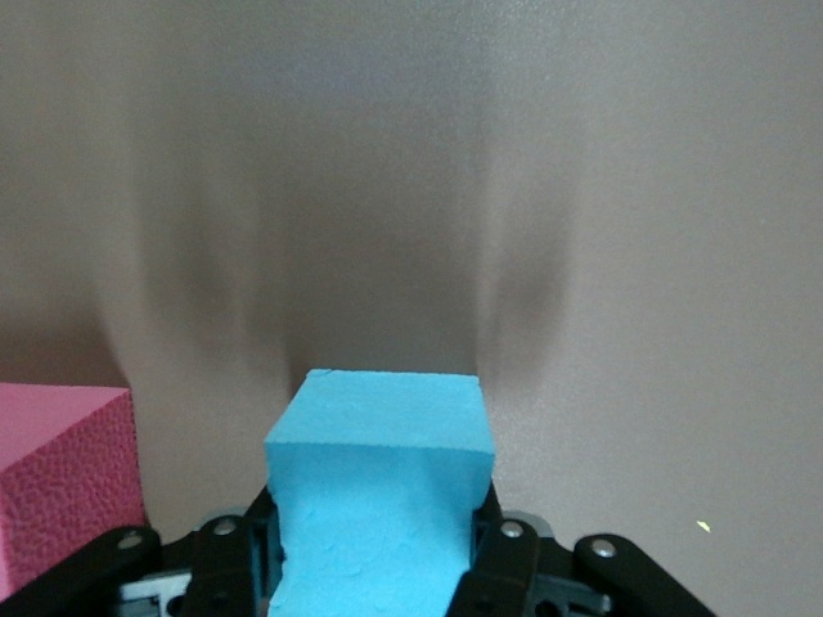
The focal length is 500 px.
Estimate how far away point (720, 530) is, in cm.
18.5
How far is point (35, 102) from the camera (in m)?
0.162
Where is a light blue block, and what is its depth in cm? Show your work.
Location: (381, 456)
Edges: (273, 493), (485, 493)
Apparent size = 485 - 273 = 212 px
Real size ≈ 5.4 cm
Depth = focal length * real size / apparent size = 500 * 5.4 / 212 = 12.7 cm
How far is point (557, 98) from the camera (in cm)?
15.5
